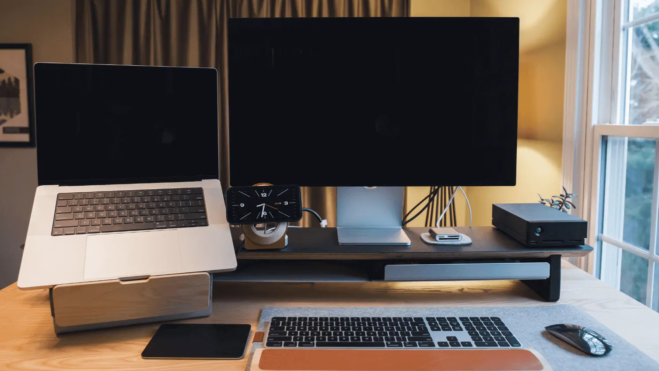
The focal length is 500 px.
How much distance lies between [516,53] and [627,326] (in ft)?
1.97

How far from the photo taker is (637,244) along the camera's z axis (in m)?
1.47

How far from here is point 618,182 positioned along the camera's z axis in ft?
5.10

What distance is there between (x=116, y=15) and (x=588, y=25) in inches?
96.7

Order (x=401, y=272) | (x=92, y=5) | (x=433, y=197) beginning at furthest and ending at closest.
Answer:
(x=92, y=5) → (x=433, y=197) → (x=401, y=272)

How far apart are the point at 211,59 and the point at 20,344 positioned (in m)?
2.35

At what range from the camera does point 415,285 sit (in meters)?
1.16

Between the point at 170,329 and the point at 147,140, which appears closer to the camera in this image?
the point at 170,329

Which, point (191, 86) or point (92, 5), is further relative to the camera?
point (92, 5)

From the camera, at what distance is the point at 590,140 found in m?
1.61

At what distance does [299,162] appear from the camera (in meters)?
1.15

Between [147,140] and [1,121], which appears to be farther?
[1,121]

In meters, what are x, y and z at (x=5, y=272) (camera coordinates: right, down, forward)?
(-1.95, 0.52, 3.00)

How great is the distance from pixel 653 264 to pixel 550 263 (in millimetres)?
564

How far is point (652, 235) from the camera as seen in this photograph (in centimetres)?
140

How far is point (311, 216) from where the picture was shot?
9.83ft

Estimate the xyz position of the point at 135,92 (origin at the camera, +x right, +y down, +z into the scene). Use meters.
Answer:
(-0.41, -0.20, 1.07)

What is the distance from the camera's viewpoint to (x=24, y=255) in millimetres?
880

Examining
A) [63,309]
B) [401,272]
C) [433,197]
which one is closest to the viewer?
[63,309]

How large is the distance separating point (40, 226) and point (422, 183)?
783 mm

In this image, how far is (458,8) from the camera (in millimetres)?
2875

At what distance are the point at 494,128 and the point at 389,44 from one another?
0.30m

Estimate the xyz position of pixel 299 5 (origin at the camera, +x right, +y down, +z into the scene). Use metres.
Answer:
(-0.17, -1.02, 2.89)
